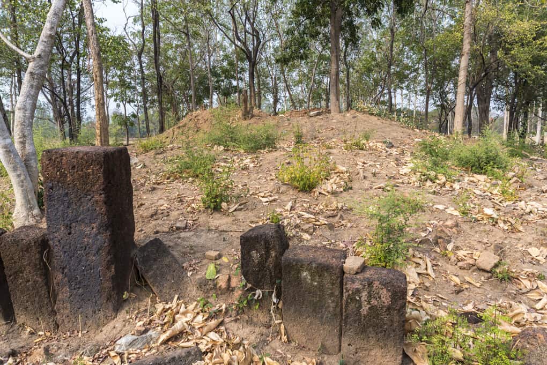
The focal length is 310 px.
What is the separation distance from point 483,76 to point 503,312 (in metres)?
16.3

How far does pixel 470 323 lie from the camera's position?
2586 mm

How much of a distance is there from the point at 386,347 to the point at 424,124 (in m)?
14.1

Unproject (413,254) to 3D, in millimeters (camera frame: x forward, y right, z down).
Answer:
(3416, 1556, 803)

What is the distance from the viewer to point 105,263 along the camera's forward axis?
2613mm

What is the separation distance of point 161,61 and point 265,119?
17288 millimetres

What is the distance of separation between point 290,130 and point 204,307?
695 centimetres

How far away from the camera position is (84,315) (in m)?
2.71

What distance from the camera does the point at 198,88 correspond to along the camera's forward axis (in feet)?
86.9

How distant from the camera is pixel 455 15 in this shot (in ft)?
48.6

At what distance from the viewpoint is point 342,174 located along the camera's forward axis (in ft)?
17.6

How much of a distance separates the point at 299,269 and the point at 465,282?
1989 millimetres

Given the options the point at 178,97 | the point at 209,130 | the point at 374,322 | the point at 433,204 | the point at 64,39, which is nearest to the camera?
the point at 374,322

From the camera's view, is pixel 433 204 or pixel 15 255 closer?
pixel 15 255

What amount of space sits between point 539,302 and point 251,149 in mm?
5546

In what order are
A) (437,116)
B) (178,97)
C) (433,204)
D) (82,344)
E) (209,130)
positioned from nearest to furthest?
(82,344) < (433,204) < (209,130) < (178,97) < (437,116)

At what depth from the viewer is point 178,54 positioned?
2362 cm

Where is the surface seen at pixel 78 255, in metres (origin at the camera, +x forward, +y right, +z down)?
(2.63, -1.67, 0.62)

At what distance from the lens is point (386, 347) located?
86.8 inches

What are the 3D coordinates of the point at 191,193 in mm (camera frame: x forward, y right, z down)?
(5020, -1342, 184)

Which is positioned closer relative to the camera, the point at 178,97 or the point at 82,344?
the point at 82,344

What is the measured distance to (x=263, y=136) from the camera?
736 centimetres

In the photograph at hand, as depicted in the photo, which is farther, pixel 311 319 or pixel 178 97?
pixel 178 97
